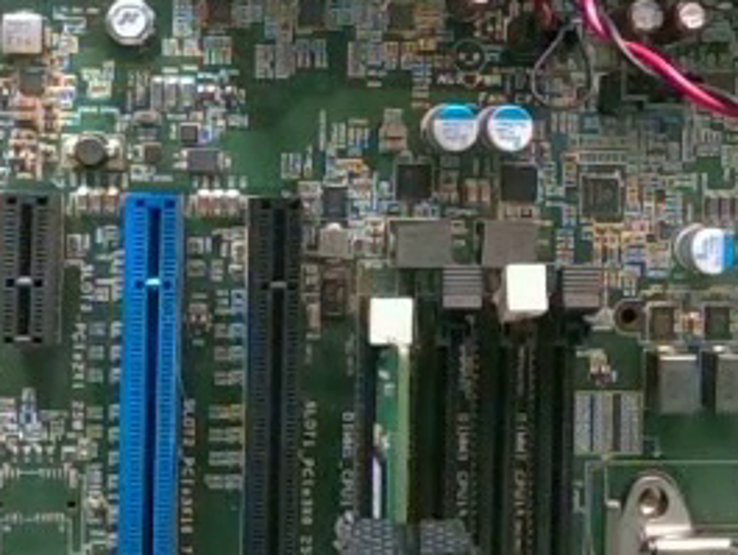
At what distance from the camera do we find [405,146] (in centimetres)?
19.1

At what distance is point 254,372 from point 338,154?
4.0 centimetres

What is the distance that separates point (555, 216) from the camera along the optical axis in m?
0.195

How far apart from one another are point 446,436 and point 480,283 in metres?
0.031

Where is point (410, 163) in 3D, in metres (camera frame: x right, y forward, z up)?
(0.007, 0.192, 0.020)

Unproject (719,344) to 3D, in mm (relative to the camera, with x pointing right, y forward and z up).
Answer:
(63, 199, -12)

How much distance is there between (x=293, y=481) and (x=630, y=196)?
7.7 centimetres

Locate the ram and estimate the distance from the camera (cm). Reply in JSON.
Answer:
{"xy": [391, 425], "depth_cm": 18.1}

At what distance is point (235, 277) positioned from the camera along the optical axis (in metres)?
0.190

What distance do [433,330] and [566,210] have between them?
3.3cm

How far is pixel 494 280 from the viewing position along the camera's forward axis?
7.30 inches

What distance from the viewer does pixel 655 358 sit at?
0.636 feet

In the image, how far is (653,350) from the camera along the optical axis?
0.198m

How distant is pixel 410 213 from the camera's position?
19.2 cm

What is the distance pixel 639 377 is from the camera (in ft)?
0.653
